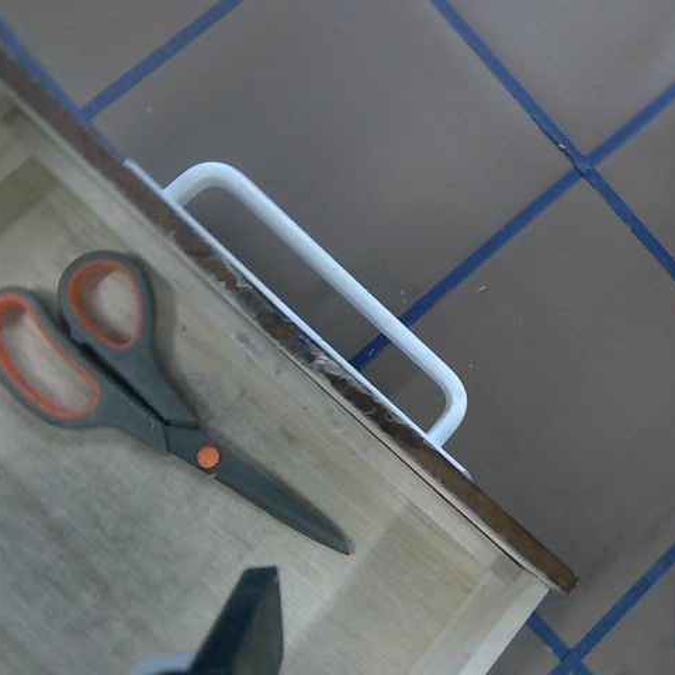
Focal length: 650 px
- distance camera the scissors
Answer in a sentence.
- From where the picture was taken, the scissors is about 29.7cm away.
- From the jaws, how far left or right is the scissors? Answer in a sentence.
- Laterally, the scissors lies away from the gripper tips by 15.8cm to the left.
